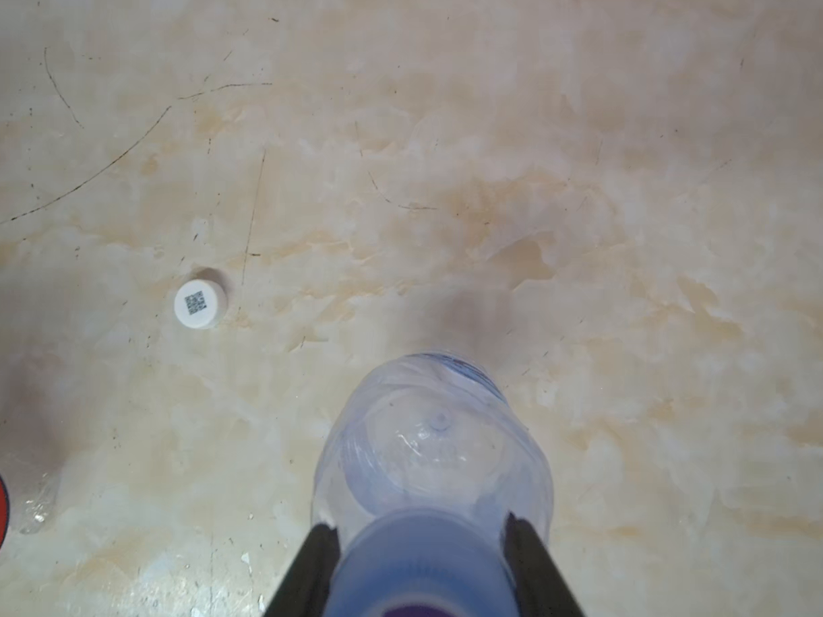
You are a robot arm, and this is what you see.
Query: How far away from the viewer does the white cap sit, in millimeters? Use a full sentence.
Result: The white cap appears at a camera distance of 288 mm.
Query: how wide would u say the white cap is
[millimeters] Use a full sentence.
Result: For the white cap, the width is 33 mm.
